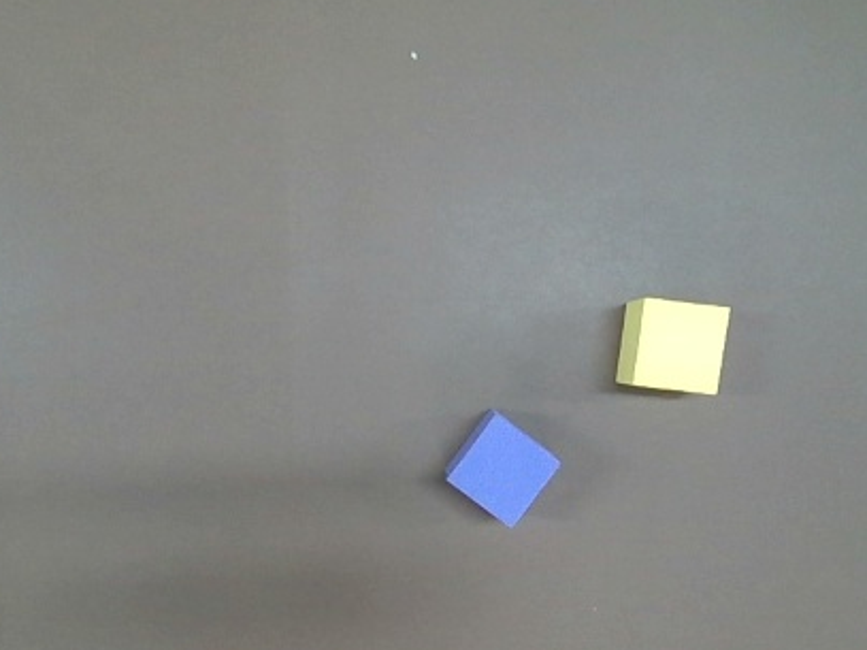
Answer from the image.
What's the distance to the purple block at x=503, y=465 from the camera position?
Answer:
about 59.1cm
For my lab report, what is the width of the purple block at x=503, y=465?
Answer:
about 6.4cm
